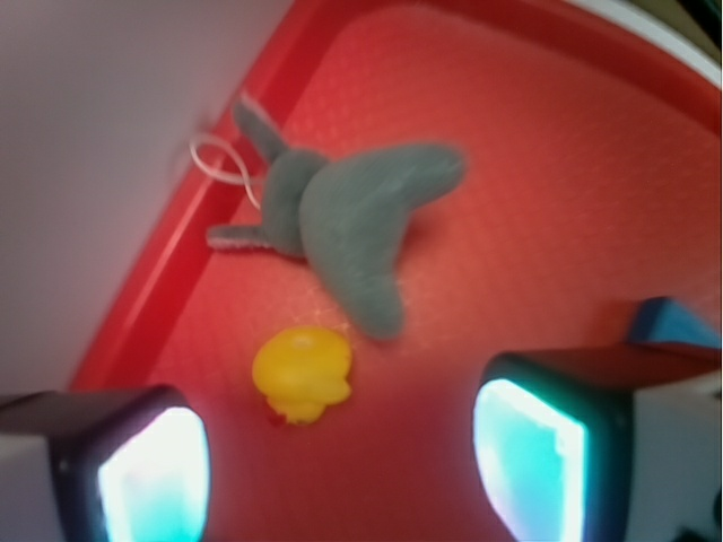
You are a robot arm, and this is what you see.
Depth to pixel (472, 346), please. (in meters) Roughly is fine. About 0.14 meters.
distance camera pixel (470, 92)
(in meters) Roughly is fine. About 0.16 meters.
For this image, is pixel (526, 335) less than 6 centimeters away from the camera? No.
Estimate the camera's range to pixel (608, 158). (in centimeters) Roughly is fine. About 15 centimeters.
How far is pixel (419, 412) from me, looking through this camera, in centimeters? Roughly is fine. About 14 centimeters.
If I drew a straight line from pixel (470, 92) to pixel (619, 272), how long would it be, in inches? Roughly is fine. About 4 inches.
